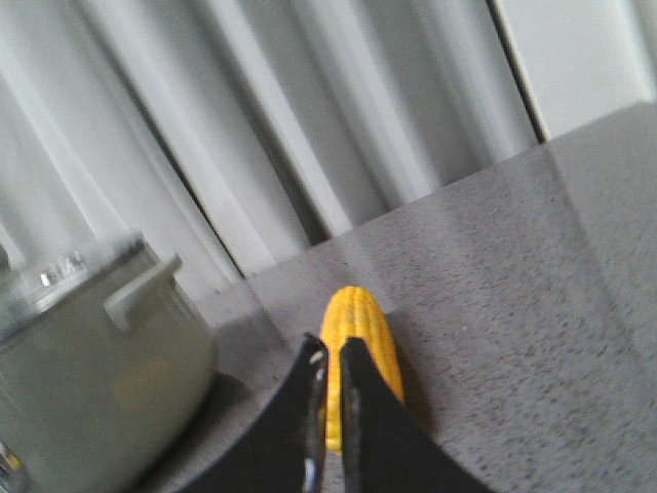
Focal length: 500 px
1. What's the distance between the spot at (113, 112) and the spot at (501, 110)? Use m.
0.510 m
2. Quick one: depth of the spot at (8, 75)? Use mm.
670 mm
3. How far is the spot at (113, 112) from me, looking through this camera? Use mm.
683 mm
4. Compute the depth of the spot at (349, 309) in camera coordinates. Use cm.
32.9 cm
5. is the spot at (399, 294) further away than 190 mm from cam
yes
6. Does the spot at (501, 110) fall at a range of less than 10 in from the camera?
no
